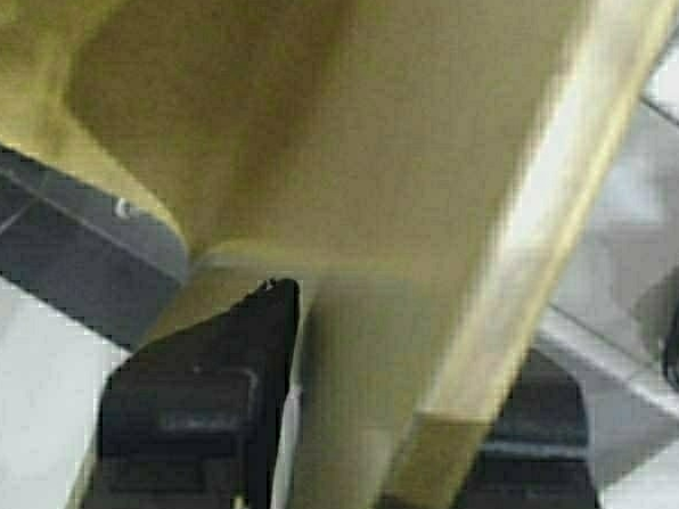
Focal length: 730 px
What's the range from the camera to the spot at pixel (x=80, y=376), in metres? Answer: Depth: 0.927 metres.
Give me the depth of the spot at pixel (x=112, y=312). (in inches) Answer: It's roughly 40.5 inches from the lens.
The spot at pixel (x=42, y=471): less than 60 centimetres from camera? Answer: No.
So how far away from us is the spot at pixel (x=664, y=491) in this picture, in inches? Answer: Looks like 43.4 inches.
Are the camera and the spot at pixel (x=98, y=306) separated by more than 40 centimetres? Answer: Yes.
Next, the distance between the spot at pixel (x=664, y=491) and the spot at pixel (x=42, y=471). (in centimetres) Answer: approx 87.2 centimetres
